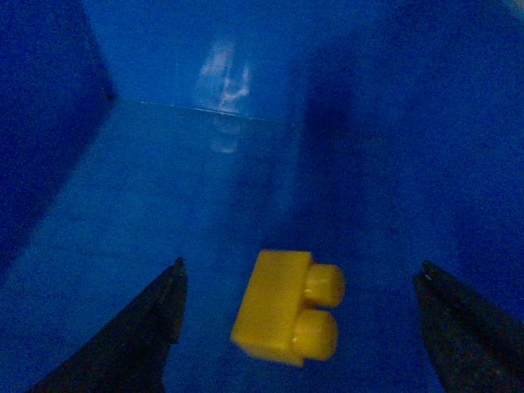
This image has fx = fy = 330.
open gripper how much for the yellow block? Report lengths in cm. 5.6
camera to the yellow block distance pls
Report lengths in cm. 18.8
